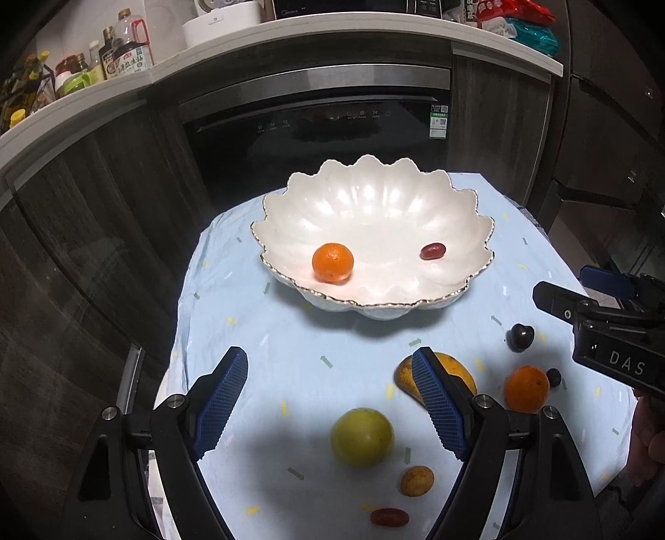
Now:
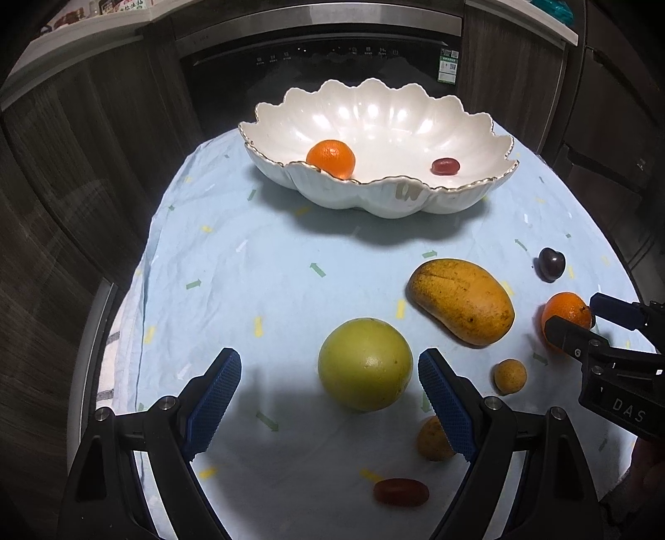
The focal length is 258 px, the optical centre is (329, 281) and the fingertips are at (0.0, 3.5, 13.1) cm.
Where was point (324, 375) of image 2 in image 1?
[335, 447]
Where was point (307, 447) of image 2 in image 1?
[322, 491]
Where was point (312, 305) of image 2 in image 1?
[324, 392]
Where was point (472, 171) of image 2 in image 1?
[456, 253]
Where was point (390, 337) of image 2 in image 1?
[379, 422]
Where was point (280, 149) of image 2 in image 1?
[289, 241]
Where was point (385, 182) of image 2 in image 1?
[376, 308]
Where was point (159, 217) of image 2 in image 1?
[186, 304]
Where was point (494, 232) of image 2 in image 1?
[473, 312]
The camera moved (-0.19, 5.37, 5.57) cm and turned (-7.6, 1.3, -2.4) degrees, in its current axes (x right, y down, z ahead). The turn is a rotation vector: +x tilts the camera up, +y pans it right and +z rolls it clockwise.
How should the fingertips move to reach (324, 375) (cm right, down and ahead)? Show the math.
Match in image 1: (335, 447)
Lens distortion: too large to triangulate
Depth ≈ 11.6 cm
Right of the camera ≈ -0.2 cm
Down from the camera ≈ 4.4 cm
From the fingertips = (right, down, depth) − fingertips = (-0.2, 4.4, 11.6) − (0.0, 3.5, 13.1) = (-0.2, 0.9, -1.5) cm
Between the fingers? yes
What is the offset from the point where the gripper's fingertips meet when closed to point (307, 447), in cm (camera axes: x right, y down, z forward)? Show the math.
Match in image 1: (322, 491)
Lens distortion: too large to triangulate
Depth ≈ 12.3 cm
Right of the camera ≈ -1.2 cm
Down from the camera ≈ 9.3 cm
From the fingertips = (right, down, depth) − fingertips = (-1.2, 9.3, 12.3) − (0.0, 3.5, 13.1) = (-1.2, 5.8, -0.8) cm
Between the fingers? no
